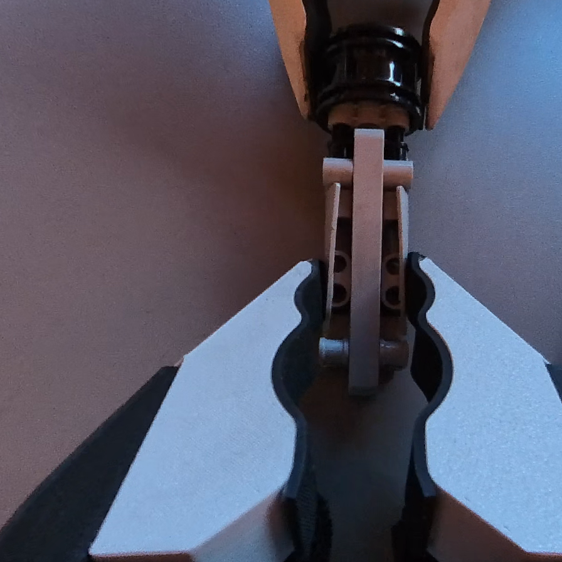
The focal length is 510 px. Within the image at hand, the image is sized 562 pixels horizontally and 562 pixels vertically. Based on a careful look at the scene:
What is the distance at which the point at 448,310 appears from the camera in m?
0.10

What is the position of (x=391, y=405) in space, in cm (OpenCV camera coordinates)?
(3.3, 3.7, 14.0)

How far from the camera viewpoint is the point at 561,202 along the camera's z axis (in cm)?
15.4

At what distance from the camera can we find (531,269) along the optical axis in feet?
0.49

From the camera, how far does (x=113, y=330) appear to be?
0.523 feet

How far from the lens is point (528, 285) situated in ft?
0.48

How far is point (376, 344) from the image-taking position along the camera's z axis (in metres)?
0.13

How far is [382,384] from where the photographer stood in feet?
0.47

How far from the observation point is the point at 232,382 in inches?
3.66

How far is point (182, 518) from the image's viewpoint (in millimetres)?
70
